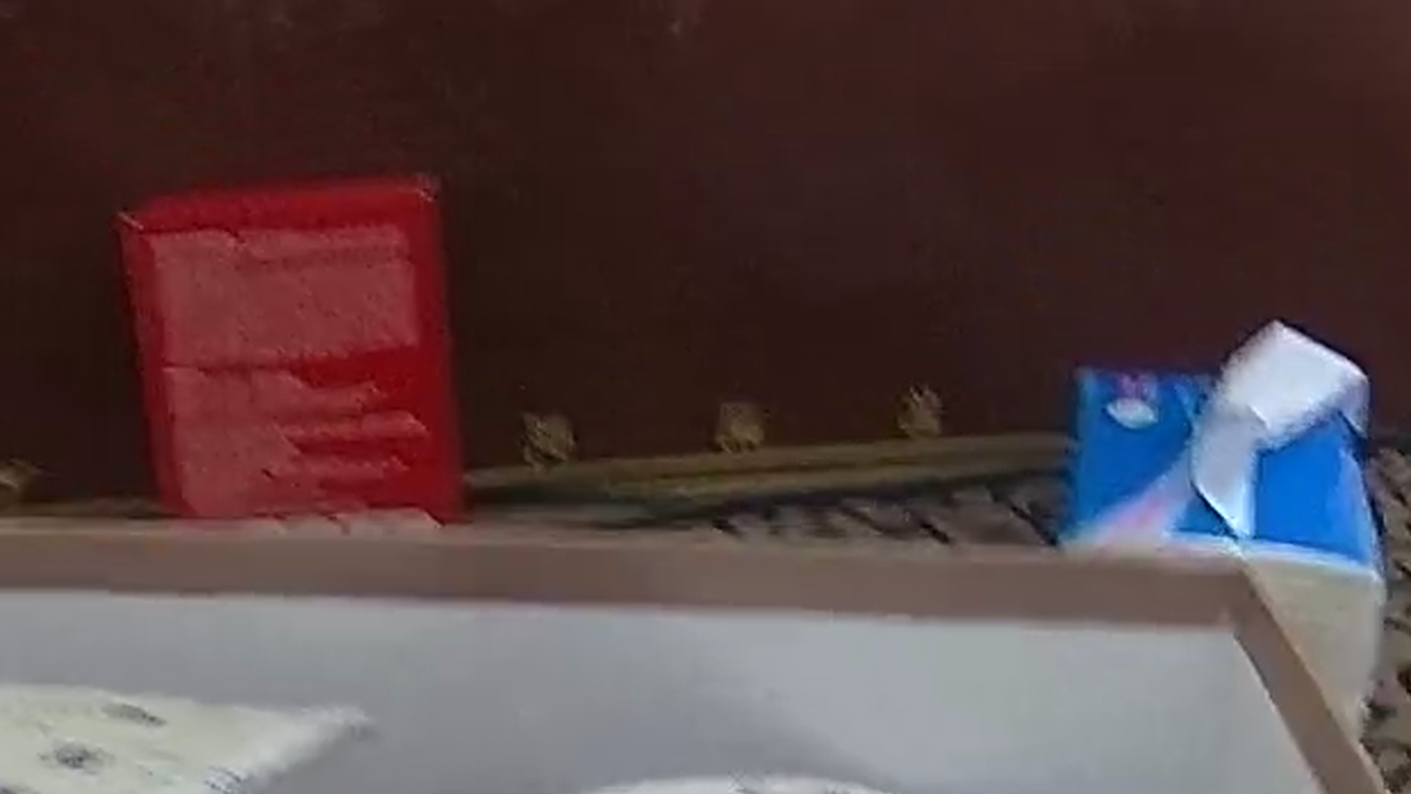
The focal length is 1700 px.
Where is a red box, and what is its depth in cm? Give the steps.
Position in the image: (292, 315)
Opposite edges: (141, 372), (447, 343)
Apparent size = sqrt((447 - 141)**2 + (372 - 343)**2) = 307 px
Actual size ~ 9.6 cm
Depth = focal length * actual size / apparent size = 1700 * 9.6 / 307 = 53.2 cm
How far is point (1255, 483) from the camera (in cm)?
43.5
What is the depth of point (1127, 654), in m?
0.304
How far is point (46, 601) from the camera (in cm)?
31.7
